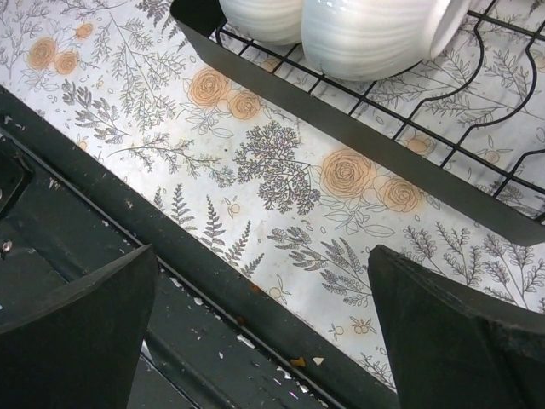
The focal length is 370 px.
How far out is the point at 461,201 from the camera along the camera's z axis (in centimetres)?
21.4

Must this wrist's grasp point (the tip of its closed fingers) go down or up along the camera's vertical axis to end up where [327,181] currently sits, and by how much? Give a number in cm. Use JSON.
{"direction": "up", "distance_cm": 3.8}

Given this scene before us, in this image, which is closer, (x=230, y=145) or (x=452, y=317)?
(x=452, y=317)

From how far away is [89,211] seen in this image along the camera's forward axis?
329 millimetres

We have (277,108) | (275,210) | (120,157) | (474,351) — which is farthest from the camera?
(120,157)

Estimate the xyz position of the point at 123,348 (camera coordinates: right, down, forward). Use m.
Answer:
(-0.046, 0.044, 0.112)

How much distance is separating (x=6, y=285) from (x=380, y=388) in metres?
0.332

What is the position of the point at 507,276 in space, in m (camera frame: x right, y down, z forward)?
(0.150, 0.046, 0.235)

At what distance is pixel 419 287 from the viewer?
0.333 feet

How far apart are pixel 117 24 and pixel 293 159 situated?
24.7cm

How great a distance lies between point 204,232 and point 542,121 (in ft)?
0.832

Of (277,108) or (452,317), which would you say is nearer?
(452,317)

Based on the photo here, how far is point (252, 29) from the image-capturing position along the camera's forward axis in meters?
0.251

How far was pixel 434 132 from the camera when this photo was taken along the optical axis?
0.268m

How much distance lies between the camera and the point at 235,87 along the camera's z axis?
1.052 ft

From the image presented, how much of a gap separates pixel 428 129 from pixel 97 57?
1.062 feet

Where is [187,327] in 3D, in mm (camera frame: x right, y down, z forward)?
(-65, 95, 280)

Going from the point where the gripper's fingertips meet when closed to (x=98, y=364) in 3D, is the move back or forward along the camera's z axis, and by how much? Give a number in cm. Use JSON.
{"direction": "back", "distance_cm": 5.3}

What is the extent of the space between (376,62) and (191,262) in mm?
198

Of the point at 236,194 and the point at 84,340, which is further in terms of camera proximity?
the point at 236,194

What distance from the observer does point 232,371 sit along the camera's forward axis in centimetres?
26.4

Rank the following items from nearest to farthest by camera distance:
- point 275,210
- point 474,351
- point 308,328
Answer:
point 474,351, point 308,328, point 275,210

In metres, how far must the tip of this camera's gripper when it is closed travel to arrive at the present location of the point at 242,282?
0.139

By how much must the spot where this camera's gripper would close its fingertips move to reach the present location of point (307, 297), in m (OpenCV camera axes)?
(0.029, 0.047, 0.114)

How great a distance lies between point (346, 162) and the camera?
280mm

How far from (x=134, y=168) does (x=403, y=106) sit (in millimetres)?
230

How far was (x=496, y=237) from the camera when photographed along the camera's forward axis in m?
0.243
